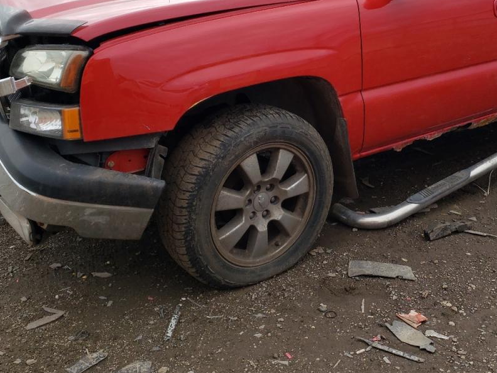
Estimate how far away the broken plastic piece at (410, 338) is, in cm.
251.0
